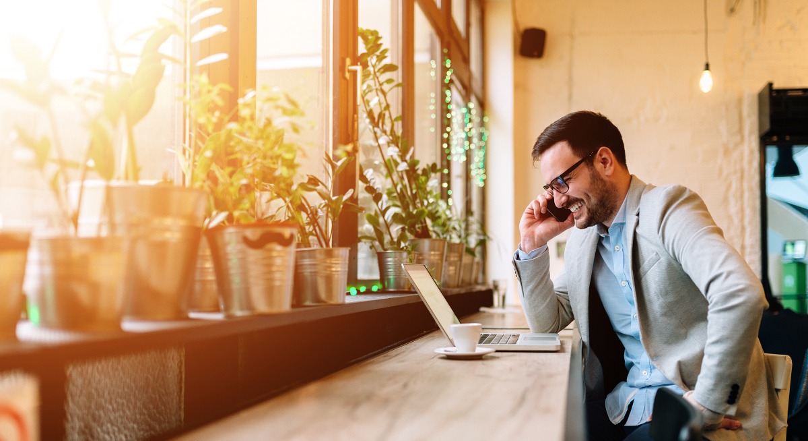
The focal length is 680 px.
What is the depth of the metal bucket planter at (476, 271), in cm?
398.1
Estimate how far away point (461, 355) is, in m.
1.784
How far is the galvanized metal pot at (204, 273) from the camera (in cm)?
120.3
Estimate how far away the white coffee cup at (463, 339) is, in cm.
180.5
